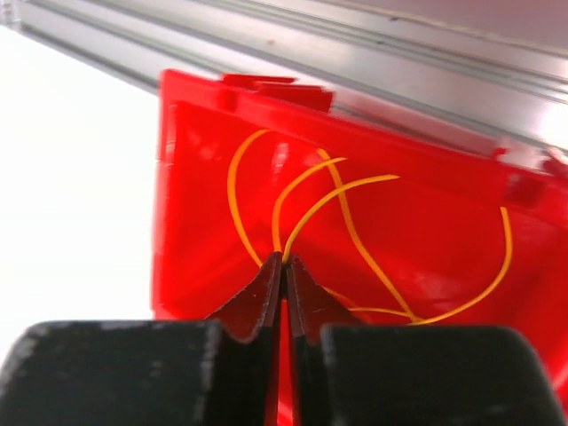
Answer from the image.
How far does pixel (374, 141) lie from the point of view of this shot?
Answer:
9.5 cm
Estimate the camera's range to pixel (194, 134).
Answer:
14.5 cm
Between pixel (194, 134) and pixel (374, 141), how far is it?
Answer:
8.2 cm
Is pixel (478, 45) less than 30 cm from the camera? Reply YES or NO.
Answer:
YES
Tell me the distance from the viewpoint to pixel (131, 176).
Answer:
30.2 cm
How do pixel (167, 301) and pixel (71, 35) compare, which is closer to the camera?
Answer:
Pixel (167, 301)
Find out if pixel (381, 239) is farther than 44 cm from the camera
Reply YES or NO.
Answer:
NO
